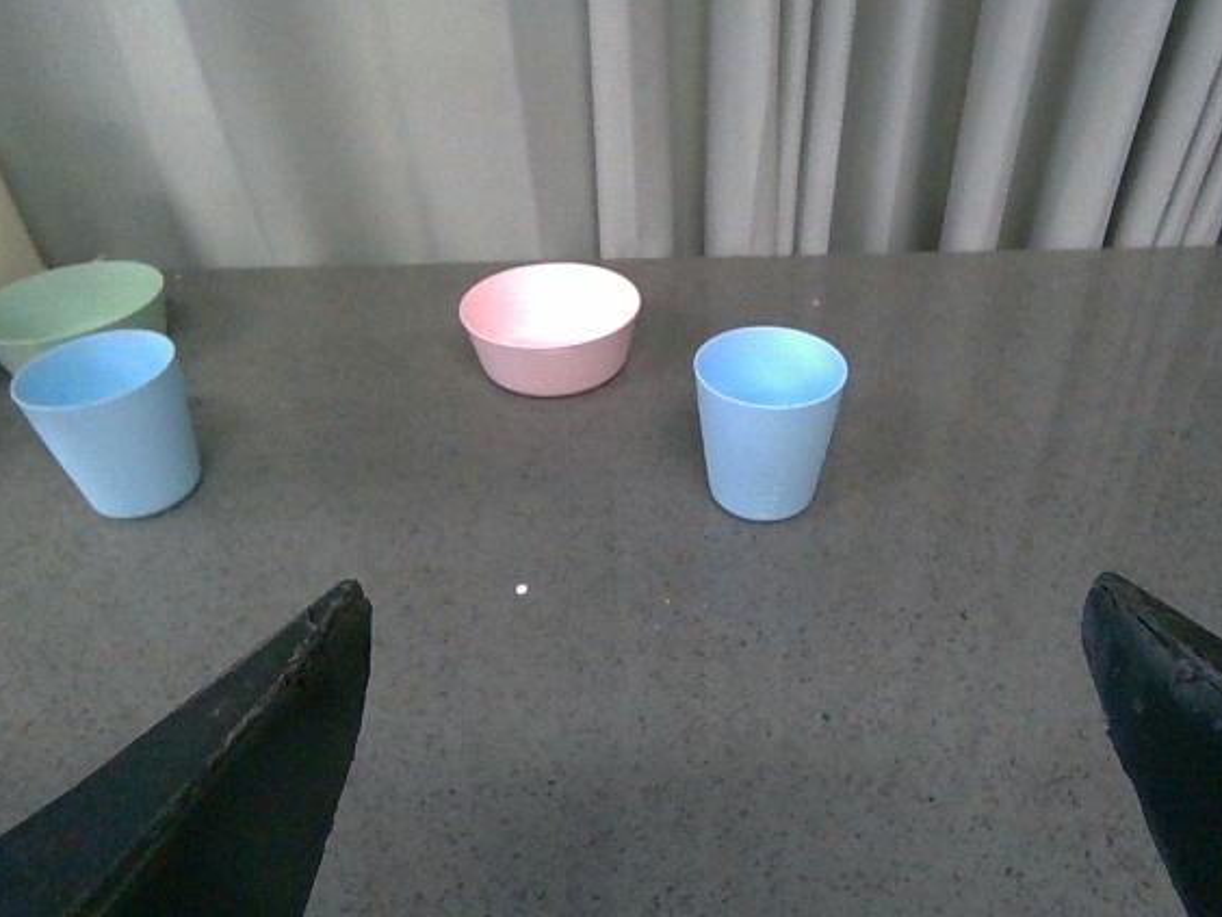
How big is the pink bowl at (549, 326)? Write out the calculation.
Actual size ≈ 11.2 cm
Edges: (466, 329), (631, 329)
Apparent size = 631 − 466 = 165 px
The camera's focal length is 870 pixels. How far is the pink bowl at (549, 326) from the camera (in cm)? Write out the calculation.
Distance from the camera = focal length × actual size / apparent size = 870 × 11.2 / 165 = 59.1 cm
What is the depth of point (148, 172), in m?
0.70
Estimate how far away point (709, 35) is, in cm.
64.2
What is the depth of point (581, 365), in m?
0.55
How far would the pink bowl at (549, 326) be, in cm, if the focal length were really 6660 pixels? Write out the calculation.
Distance from the camera = focal length × actual size / apparent size = 6660 × 11.2 / 165 = 452.1 cm
